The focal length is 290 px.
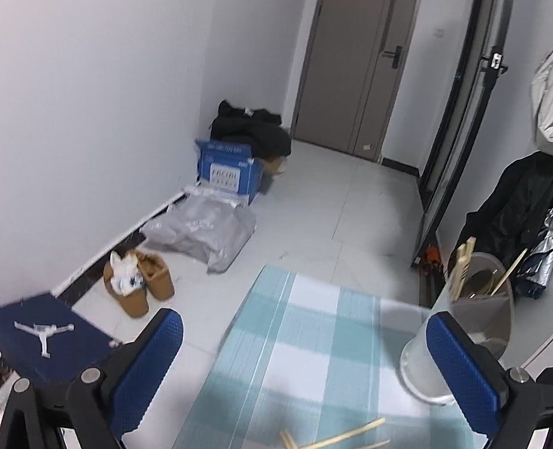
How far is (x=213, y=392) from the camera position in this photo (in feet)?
0.918

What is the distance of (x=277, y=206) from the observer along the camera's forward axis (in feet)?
4.946

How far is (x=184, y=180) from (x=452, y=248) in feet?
4.104

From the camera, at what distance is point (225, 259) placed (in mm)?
987

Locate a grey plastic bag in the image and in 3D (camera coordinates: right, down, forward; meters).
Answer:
[204,232], at (-0.252, 0.026, 0.993)

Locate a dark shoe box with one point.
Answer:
(44, 335)

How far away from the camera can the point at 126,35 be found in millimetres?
660

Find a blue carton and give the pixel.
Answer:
[227, 171]

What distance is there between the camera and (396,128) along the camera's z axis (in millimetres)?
2270

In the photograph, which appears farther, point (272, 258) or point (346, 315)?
point (272, 258)

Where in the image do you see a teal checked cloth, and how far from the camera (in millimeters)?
(303, 335), 367 millimeters

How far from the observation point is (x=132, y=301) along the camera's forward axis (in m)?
0.764

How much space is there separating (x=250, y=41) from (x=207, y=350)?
1.564 meters

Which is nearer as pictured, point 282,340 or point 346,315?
point 282,340

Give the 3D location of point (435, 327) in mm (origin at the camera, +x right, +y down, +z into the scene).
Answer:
(58, 38, 91)

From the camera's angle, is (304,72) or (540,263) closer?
(540,263)

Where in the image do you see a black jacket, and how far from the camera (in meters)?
(519, 204), 0.456 meters

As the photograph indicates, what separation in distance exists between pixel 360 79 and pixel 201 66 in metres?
1.588

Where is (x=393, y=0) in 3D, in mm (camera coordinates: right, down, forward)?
(913, -1872, 1715)

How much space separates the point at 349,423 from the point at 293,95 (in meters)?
2.540

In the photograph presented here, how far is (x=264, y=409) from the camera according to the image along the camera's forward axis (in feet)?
0.891

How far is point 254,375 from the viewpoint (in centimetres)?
30.8

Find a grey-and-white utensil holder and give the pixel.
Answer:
(472, 326)
